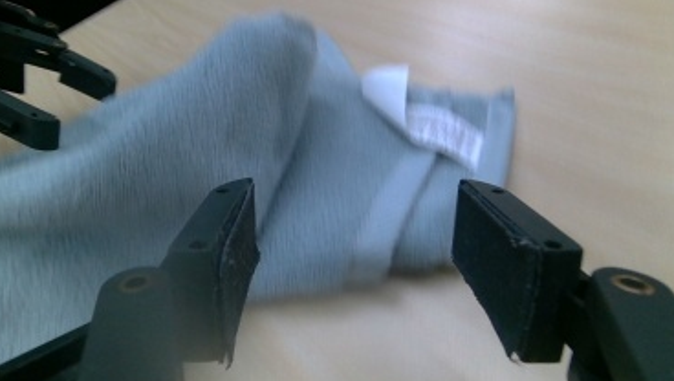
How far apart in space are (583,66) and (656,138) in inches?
2.48

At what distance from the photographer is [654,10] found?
257mm

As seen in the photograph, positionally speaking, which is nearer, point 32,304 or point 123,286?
point 123,286

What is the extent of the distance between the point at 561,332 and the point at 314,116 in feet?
0.682

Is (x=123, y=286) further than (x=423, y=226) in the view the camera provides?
No

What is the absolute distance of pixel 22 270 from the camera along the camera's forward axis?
219 millimetres

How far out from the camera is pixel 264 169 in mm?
231

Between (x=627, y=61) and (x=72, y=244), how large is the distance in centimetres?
33.7

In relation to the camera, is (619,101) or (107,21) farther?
(107,21)

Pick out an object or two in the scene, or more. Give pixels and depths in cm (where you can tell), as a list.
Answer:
- label (427, 119): 24.0 cm
- towel (160, 174)

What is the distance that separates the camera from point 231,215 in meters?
0.085

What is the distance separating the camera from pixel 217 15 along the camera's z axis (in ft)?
1.292

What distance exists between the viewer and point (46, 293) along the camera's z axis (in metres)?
0.215

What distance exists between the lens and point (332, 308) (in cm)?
18.6

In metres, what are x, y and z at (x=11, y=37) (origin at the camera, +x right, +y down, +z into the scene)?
(-0.204, -0.096, 0.237)

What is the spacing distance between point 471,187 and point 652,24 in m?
0.242

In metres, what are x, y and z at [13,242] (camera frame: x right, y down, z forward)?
(-0.189, 0.031, 0.223)

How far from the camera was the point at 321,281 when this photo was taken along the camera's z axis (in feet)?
0.639
